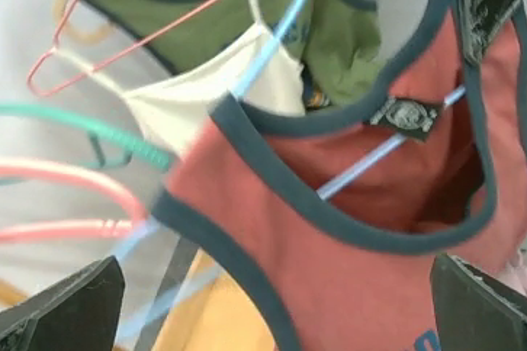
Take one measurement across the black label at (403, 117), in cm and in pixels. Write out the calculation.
Real size: about 2.1 cm
Opposite edges: (399, 132), (409, 99)
Apparent size = sqrt((409 - 399)^2 + (132 - 99)^2) = 34 px
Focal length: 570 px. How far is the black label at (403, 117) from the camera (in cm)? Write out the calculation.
Depth = focal length * real size / apparent size = 570 * 2.1 / 34 = 35.2 cm
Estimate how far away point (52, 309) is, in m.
0.107
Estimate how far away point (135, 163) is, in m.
0.983
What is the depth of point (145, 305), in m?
0.971
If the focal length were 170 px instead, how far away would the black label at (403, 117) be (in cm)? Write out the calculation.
Depth = focal length * real size / apparent size = 170 * 2.1 / 34 = 10.5 cm
